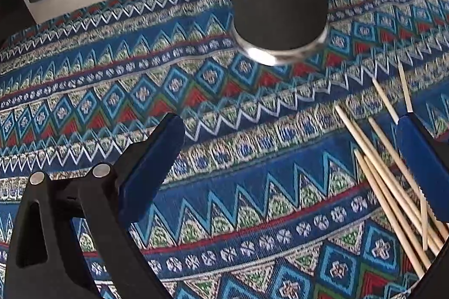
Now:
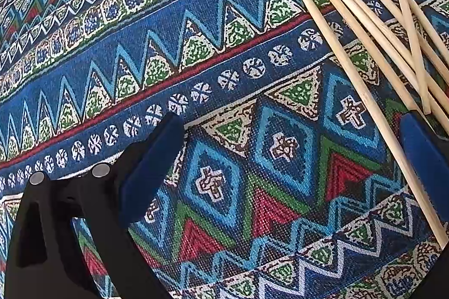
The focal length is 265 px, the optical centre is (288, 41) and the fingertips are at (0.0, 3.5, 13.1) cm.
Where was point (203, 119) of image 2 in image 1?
[285, 253]
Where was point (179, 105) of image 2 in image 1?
[268, 243]
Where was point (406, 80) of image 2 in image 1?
[415, 229]
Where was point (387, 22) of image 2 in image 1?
[407, 191]
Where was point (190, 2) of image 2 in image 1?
[272, 168]
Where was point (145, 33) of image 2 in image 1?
[234, 187]
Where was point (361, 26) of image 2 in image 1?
[391, 195]
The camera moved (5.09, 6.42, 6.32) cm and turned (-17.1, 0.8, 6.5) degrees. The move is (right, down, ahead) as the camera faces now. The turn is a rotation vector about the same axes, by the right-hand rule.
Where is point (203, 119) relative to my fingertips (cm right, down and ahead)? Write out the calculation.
Match in image 1: (285, 253)
Lens distortion: too large to triangulate
Depth by eye ≈ 11.7 cm
Right of the camera ≈ -4.1 cm
Down from the camera ≈ 3.7 cm
From the fingertips = (right, down, depth) − fingertips = (-4.1, 3.7, 11.7) − (0.0, 3.5, 13.1) = (-4.1, 0.2, -1.4) cm
Would the fingertips close on that exact spot? maybe
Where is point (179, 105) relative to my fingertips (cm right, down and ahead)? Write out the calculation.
Match in image 1: (268, 243)
Lens distortion: too large to triangulate
Depth by eye ≈ 12.0 cm
Right of the camera ≈ -5.4 cm
Down from the camera ≈ 3.2 cm
From the fingertips = (right, down, depth) − fingertips = (-5.4, 3.2, 12.0) − (0.0, 3.5, 13.1) = (-5.4, -0.3, -1.1) cm
Would the fingertips close on that exact spot? no
